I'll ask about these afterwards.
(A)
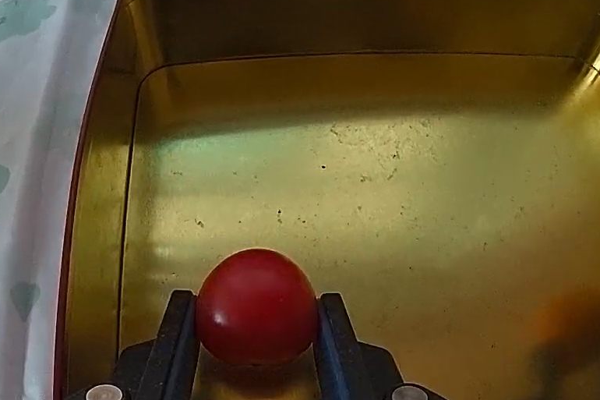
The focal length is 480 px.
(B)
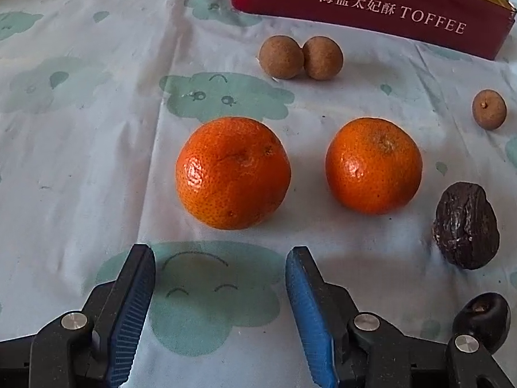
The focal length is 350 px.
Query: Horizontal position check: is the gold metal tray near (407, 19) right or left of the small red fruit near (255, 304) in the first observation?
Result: Right
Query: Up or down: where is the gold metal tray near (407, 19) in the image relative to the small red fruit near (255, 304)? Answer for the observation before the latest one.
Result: Up
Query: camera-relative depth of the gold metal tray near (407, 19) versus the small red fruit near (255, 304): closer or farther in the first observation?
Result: Farther
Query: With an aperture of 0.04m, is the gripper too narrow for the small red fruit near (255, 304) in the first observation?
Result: No
